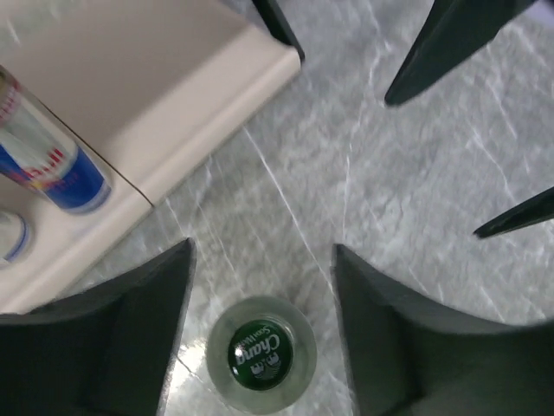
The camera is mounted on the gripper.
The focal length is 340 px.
Prompt: If the green cap at (x=260, y=346) were knocked directly away from the bottle at (x=14, y=227), would it slide toward the left or right edge of the picture?
Response: Right.

Prompt: If a robot used the green cap at (x=260, y=346)'s position as its estimate of where the bottle at (x=14, y=227) is, which way would that estimate be off in the image, right or left?
Response: Right.

